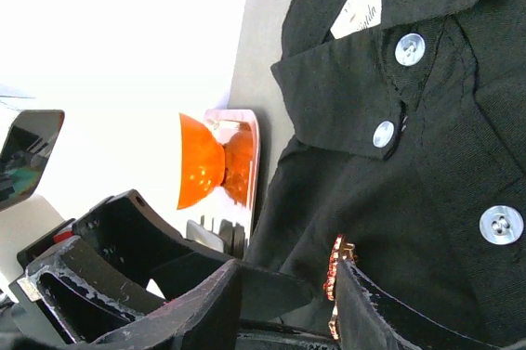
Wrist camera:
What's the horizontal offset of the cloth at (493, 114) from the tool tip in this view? 0.060 m right to line up with the cloth at (493, 114).
